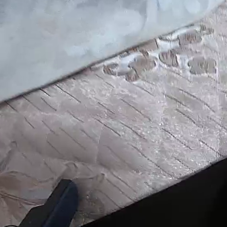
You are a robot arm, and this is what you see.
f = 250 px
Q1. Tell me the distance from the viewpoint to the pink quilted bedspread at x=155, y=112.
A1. 13.1 cm

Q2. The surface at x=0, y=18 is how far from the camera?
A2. 11.8 cm

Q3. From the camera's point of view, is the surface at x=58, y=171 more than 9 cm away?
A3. yes

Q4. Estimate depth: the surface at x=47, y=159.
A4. 13.4 cm

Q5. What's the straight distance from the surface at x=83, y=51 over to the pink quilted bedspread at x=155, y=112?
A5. 6.0 cm

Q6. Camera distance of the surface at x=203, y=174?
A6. 10.6 cm

